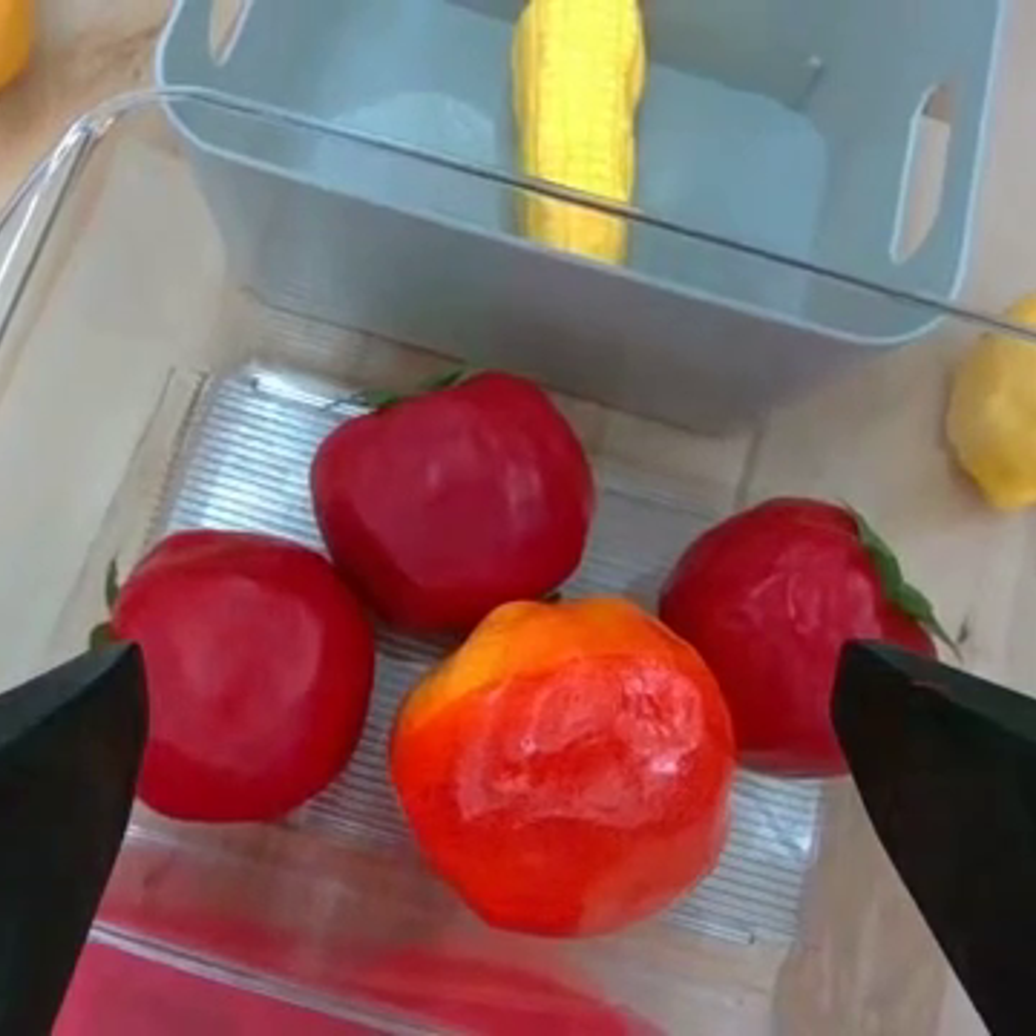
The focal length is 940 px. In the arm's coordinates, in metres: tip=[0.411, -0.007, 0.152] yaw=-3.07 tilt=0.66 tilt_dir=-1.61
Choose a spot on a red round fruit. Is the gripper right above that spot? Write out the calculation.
Red round fruit: at (240, 614)
Going straight down, the gripper lands at: (421, 749)
Gap right in the picture ≈ -0.038 m
Gap up in the picture ≈ 0.028 m
Picture right, in the arm's axes = (cos(yaw), sin(yaw)) = (cos(-3.07), sin(-3.07)) = (-0.997, -0.072)
Picture up, in the arm's axes = (-sin(yaw), cos(yaw)) = (0.072, -0.997)
Move = gap right × picture right + gap up × picture up = -0.038 × (-0.997, -0.072) + 0.028 × (0.072, -0.997) = (0.040, -0.025) m
Goal = tip + move = (0.411, -0.007) + (0.040, -0.025) = (0.451, -0.032) m
Length of the move = √(0.040² + (-0.025)²) = 0.047 m
Lined up (within 0.02 m)? 0.047 ≥ 0.02, so no
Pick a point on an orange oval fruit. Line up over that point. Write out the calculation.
Orange oval fruit: at (559, 738)
Going straight down, the gripper lands at: (421, 749)
Gap right in the picture ≈ 0.026 m
Gap up in the picture ≈ 0.001 m
Picture right, in the arm's axes = (cos(yaw), sin(yaw)) = (cos(-3.07), sin(-3.07)) = (-0.997, -0.072)
Picture up, in the arm's axes = (-sin(yaw), cos(yaw)) = (0.072, -0.997)
Move = gap right × picture right + gap up × picture up = 0.026 × (-0.997, -0.072) + 0.001 × (0.072, -0.997) = (-0.026, -0.003) m
Goal = tip + move = (0.411, -0.007) + (-0.026, -0.003) = (0.385, -0.010) m
Length of the move = √((-0.026)² + (-0.003)²) = 0.026 m
Lined up to begin with (within 0.02 m)? 0.026 ≥ 0.02, so no
